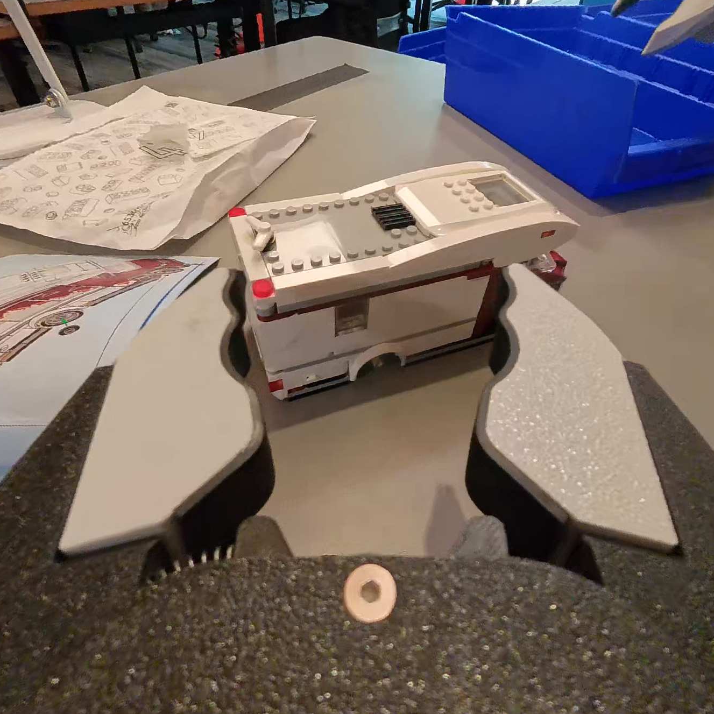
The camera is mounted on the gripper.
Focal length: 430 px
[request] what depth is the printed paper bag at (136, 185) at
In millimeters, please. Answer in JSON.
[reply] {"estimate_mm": 321}
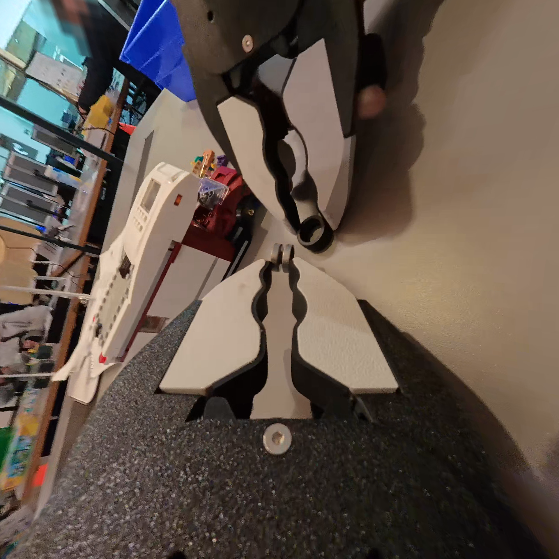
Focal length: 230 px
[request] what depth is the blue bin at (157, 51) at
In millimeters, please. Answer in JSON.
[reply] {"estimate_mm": 311}
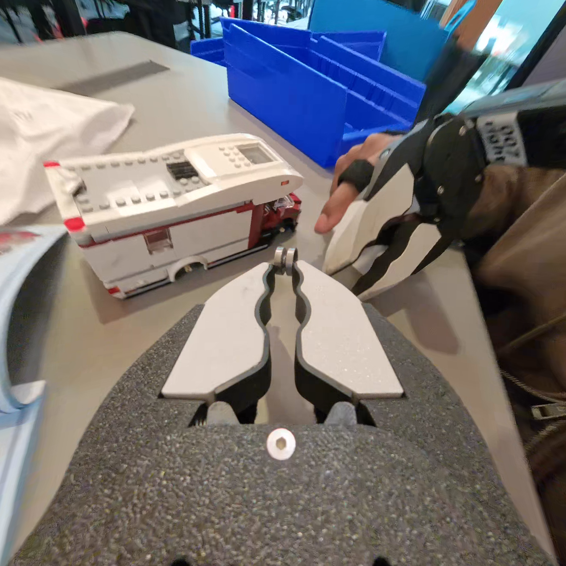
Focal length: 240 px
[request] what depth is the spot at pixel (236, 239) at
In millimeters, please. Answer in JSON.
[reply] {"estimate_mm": 206}
